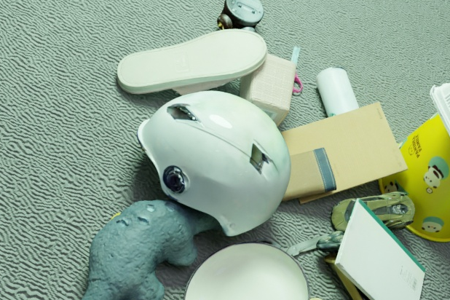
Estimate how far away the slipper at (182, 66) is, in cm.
120.7
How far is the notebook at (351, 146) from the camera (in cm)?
124.8
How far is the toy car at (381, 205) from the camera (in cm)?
122.4
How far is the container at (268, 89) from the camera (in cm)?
125.5
